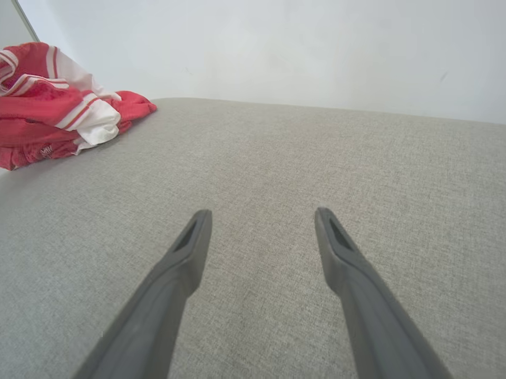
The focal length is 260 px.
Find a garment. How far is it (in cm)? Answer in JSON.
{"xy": [47, 113], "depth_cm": 30.1}
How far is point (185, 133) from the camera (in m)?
0.34
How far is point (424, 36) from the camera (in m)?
0.39
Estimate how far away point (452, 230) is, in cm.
16.6
